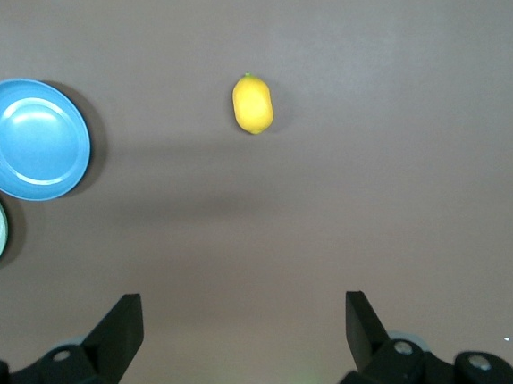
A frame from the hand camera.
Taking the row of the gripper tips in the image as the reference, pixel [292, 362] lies below it.
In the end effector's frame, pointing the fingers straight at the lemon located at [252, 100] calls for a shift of 0.008 m left and 0.123 m up.
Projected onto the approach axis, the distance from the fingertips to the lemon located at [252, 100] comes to 0.363 m.
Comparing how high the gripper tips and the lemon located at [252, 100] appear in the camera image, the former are lower.
